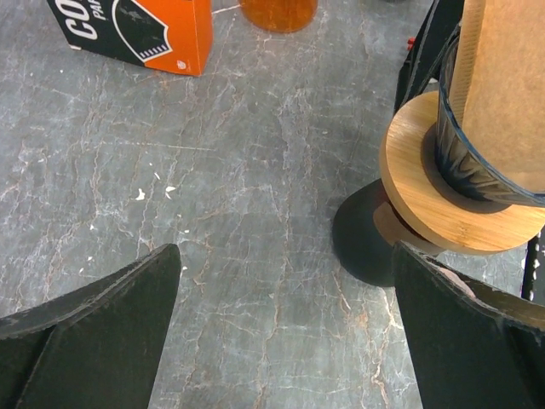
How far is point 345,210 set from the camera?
1.064 feet

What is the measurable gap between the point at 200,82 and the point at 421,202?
26.9 centimetres

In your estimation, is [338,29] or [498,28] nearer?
[498,28]

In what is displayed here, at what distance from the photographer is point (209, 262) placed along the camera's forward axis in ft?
1.011

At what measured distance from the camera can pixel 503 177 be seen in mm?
141

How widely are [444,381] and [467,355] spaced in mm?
18

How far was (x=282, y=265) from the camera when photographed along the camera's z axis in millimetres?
313

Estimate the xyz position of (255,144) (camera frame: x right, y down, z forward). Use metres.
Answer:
(-0.016, -0.057, 0.354)

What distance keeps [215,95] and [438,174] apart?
0.248m

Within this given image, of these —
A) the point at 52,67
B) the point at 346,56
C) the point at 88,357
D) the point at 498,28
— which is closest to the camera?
the point at 88,357

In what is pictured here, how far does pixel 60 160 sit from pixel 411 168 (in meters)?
0.293

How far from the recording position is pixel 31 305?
0.928ft

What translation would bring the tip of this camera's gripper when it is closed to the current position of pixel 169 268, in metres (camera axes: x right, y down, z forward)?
(-0.043, 0.004, -0.013)

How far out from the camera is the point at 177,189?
0.329 metres

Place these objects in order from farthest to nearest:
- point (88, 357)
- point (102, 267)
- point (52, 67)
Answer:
point (52, 67)
point (102, 267)
point (88, 357)

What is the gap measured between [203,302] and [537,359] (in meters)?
0.261

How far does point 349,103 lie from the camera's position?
38.4 centimetres

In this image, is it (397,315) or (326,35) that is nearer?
(397,315)

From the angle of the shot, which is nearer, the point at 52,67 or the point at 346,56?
the point at 52,67

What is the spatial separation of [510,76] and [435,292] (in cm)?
8.2

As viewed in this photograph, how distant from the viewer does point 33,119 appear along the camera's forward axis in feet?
1.117

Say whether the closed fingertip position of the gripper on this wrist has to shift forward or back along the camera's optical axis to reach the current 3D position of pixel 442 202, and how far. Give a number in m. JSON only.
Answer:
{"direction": "forward", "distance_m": 0.038}

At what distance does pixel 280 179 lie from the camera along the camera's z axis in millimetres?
343

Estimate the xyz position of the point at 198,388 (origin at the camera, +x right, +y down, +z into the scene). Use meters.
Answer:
(-0.054, 0.136, 0.273)

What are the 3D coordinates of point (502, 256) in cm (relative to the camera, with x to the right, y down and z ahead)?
(21.8, 4.9, 33.6)

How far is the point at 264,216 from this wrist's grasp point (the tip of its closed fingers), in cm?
18.0

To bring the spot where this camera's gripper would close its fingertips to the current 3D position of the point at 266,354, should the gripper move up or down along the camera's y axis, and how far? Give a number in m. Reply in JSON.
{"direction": "down", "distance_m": 0.098}
